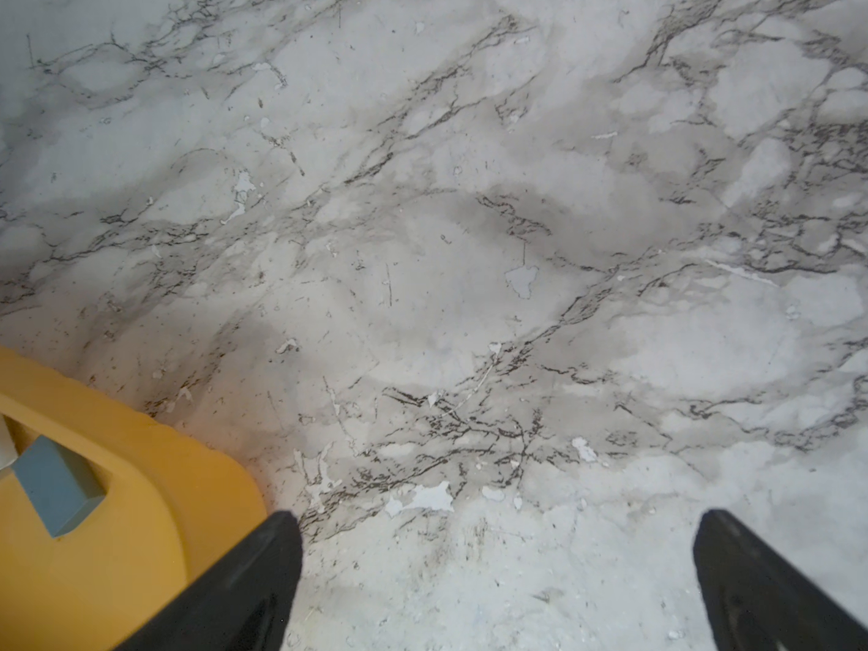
**Question:** What is the current distance between the fingertips and the blue eraser at (54, 473)?
[A] 0.248m
[B] 0.081m
[C] 0.142m
**Answer:** A

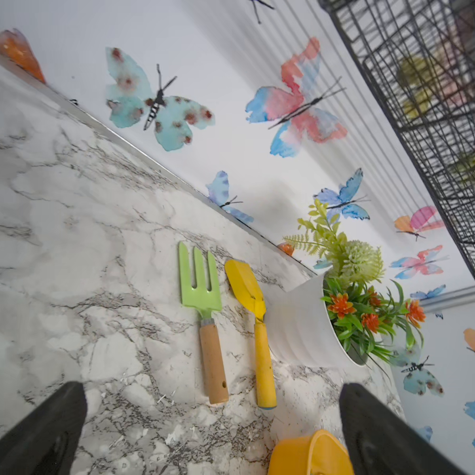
**Question:** What is the current distance between the fingertips and the yellow shovel at (242, 279)?
[A] 0.149m
[B] 0.681m
[C] 0.319m
[D] 1.456m
**Answer:** C

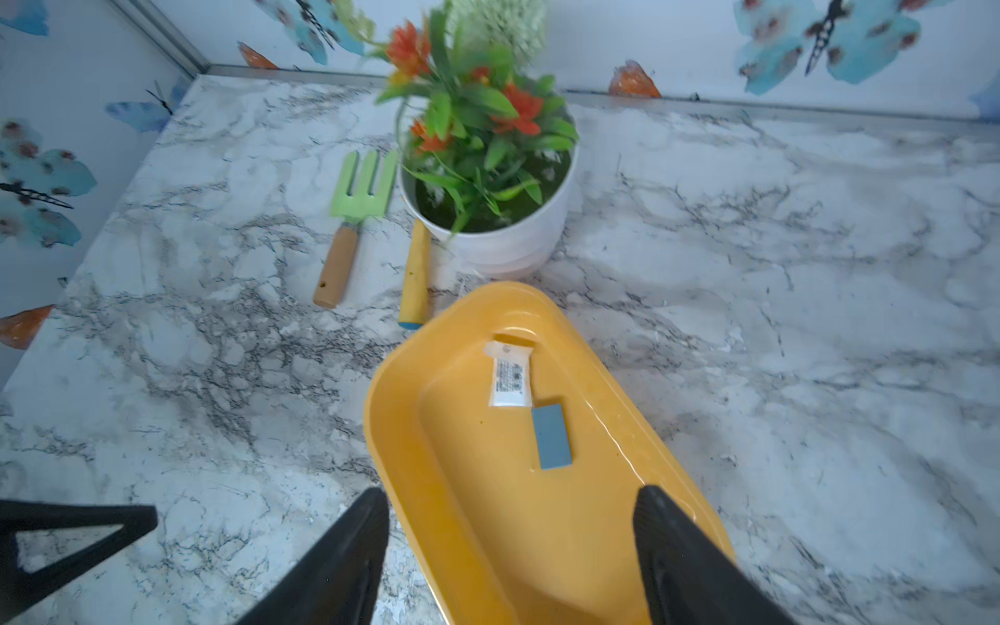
**Question:** What is the current distance between the fingertips and the blue-grey eraser at (550, 424)?
[A] 0.193m
[B] 0.840m
[C] 0.402m
**Answer:** A

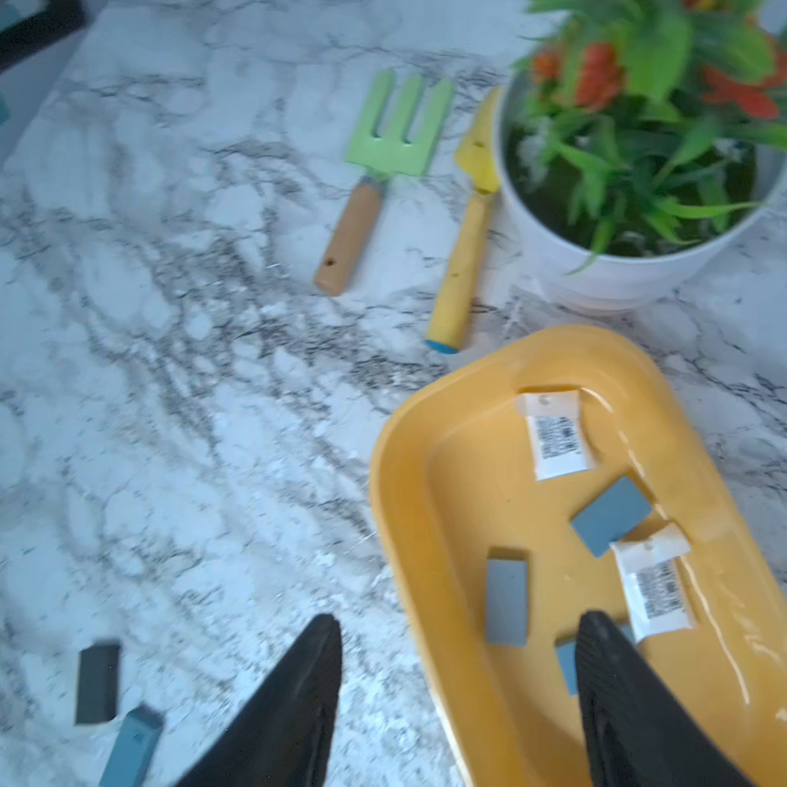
**Question:** What is the current distance between the fingertips and the blue eraser at (144, 723)?
[A] 0.488m
[B] 1.090m
[C] 0.326m
[D] 0.729m
**Answer:** C

